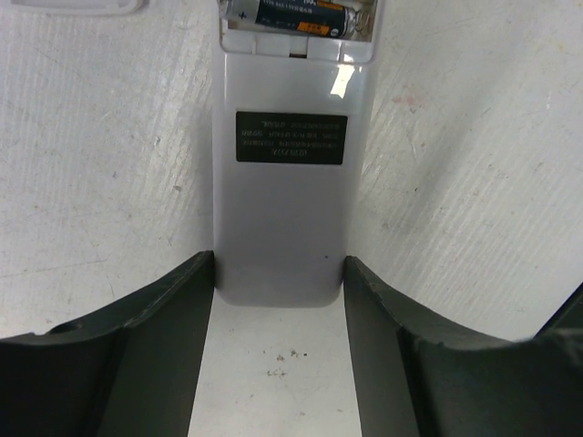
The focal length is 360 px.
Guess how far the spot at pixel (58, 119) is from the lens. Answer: Approximately 13.3 cm.
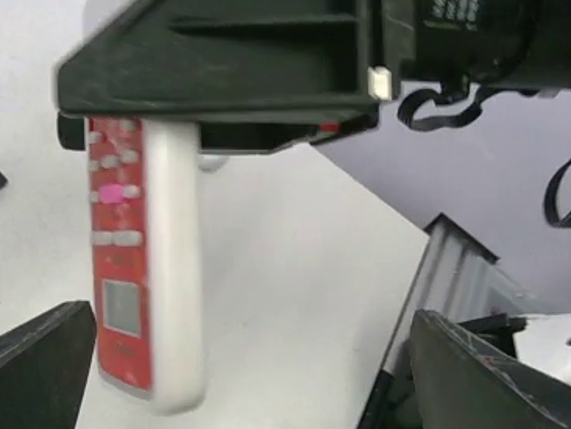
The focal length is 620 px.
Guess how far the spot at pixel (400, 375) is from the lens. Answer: Approximately 57.7 cm.
